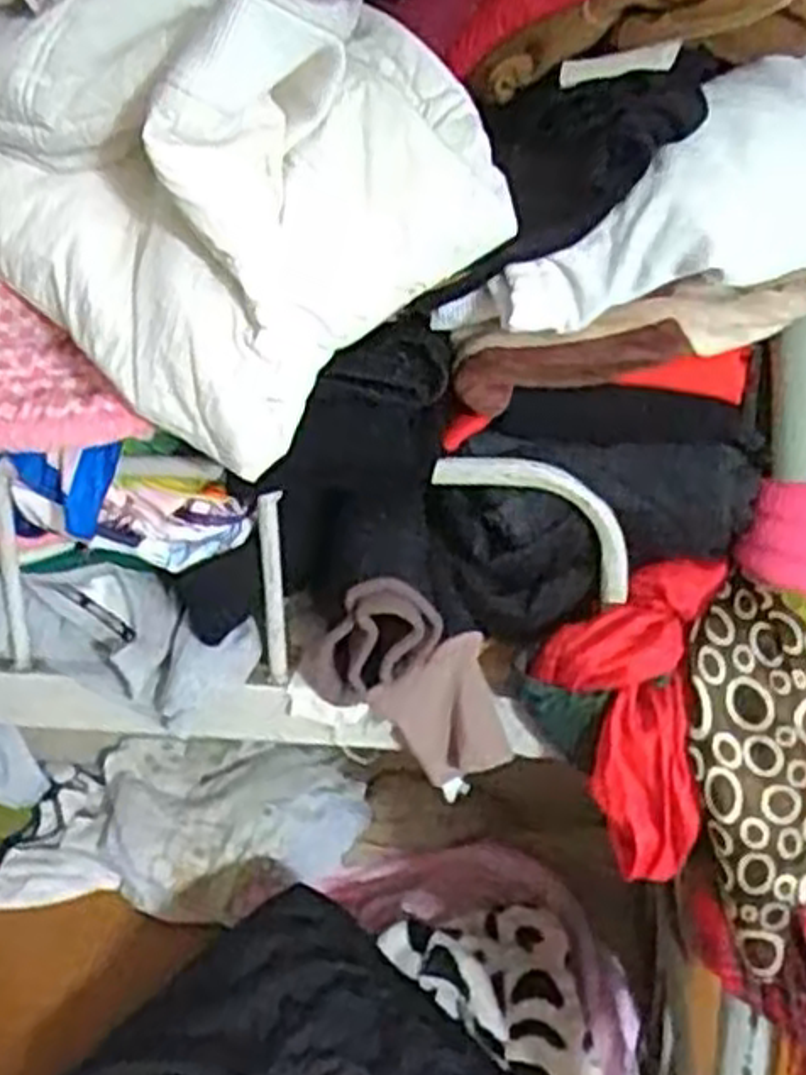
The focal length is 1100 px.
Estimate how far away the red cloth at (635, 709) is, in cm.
74.6
